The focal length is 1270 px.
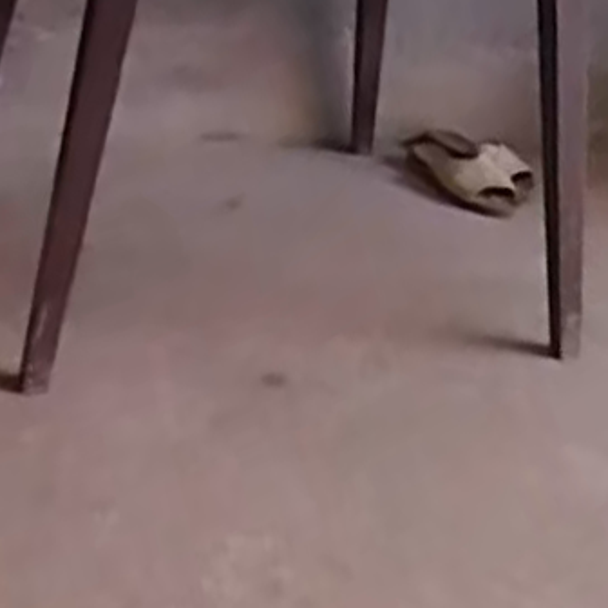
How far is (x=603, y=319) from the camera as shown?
1642 mm

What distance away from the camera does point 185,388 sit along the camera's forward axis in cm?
141.6

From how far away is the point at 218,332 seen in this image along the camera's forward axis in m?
1.52

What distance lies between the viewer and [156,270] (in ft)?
5.31

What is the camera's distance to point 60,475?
1218 millimetres

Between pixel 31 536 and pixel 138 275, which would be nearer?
pixel 31 536

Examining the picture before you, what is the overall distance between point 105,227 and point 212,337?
247mm

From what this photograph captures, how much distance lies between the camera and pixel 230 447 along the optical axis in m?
1.33

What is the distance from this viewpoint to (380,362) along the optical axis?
5.019ft

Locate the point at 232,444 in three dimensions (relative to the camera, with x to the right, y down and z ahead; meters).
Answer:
(-0.076, 0.147, 1.347)

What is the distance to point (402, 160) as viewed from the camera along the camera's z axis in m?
2.10

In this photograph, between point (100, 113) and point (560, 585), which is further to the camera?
point (100, 113)

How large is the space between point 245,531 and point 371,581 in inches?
4.97

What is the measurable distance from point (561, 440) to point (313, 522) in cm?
33.4

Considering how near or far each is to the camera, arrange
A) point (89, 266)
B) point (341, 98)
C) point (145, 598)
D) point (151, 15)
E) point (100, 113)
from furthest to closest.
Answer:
point (341, 98) → point (151, 15) → point (89, 266) → point (100, 113) → point (145, 598)

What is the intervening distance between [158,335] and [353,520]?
1.243 feet

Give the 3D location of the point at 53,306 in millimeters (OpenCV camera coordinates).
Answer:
(-259, 3, 1303)

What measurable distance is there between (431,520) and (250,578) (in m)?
0.21

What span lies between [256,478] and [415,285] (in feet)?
1.71

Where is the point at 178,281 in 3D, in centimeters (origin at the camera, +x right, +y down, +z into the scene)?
(-15.9, -2.9, 160.3)

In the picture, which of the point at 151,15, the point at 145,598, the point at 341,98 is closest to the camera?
the point at 145,598

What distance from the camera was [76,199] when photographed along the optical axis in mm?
1294

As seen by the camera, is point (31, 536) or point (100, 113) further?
point (100, 113)
